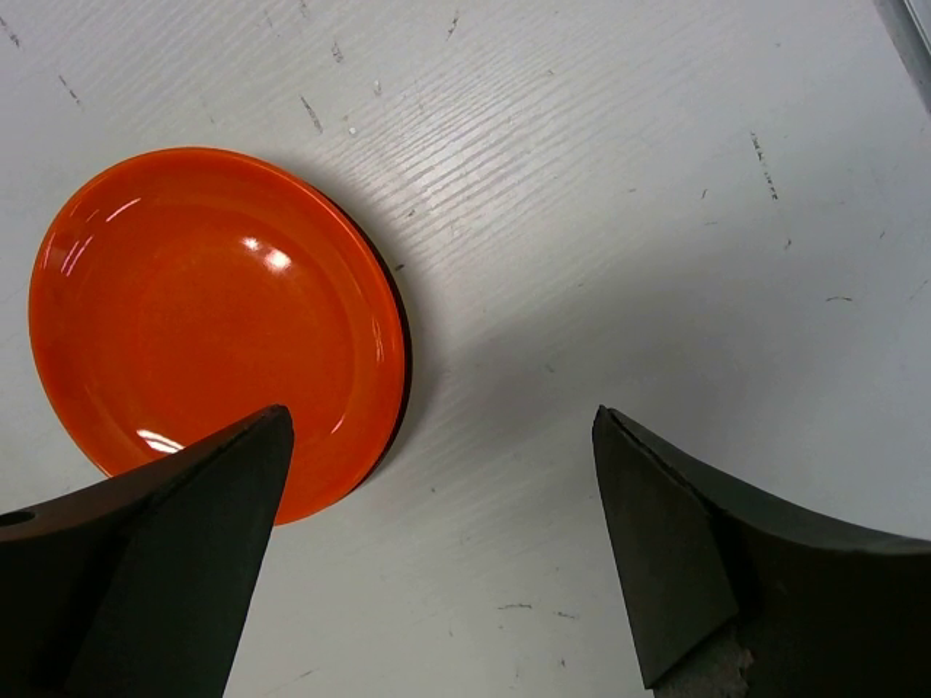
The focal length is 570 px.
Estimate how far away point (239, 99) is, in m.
0.226
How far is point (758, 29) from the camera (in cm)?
19.8
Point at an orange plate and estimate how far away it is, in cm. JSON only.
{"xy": [204, 320], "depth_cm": 23.3}
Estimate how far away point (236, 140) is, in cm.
22.9
